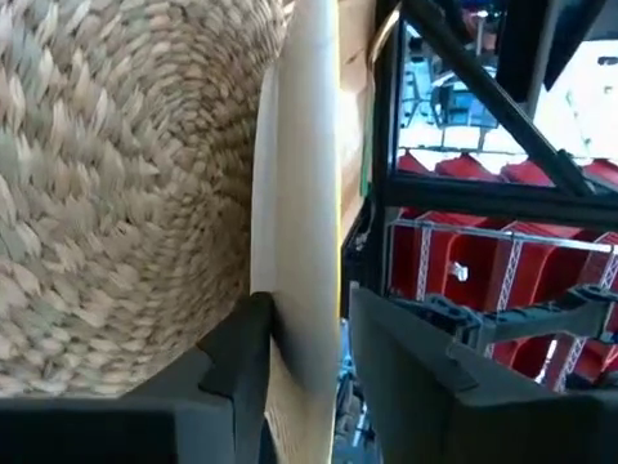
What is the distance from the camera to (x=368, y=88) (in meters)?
0.453

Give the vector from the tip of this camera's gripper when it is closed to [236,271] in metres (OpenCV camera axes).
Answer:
(-0.041, 0.002, 0.119)

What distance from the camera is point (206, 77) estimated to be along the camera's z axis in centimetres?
17.6

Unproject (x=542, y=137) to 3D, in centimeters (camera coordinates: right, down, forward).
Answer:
(25.2, -10.3, 47.4)

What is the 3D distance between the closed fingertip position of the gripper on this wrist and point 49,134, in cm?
8.8

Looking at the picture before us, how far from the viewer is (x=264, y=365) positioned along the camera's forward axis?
0.276ft

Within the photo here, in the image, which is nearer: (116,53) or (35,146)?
(35,146)

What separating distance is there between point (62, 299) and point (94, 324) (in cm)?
1.8

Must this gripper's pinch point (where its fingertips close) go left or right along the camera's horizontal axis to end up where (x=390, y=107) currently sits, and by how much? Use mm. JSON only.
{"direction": "right", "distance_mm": 96}

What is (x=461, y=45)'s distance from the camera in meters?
0.467

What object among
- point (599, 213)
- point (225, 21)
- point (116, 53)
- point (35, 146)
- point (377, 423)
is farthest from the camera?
point (599, 213)

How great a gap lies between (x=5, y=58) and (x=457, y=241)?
6.956 feet

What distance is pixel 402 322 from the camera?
3.30 inches

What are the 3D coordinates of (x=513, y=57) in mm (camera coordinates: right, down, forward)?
(346, -298, 742)

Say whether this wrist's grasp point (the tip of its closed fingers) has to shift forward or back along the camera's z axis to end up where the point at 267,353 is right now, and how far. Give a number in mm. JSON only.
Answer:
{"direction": "back", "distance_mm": 22}

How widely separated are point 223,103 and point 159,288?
0.292 feet

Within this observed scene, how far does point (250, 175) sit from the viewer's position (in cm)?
22.7

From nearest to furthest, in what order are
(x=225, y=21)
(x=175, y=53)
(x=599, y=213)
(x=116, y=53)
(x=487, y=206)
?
(x=116, y=53) < (x=175, y=53) < (x=225, y=21) < (x=599, y=213) < (x=487, y=206)

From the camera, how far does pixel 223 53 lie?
0.185 meters

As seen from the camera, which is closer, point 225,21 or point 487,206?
point 225,21

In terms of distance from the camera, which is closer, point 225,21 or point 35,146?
point 35,146

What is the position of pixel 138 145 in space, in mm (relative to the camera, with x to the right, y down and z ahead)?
(-61, -31, 145)

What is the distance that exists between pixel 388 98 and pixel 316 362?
0.452 metres

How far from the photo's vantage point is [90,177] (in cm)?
12.7

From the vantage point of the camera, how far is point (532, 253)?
1905 millimetres

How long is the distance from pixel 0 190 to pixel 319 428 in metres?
0.101

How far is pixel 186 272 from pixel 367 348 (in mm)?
118
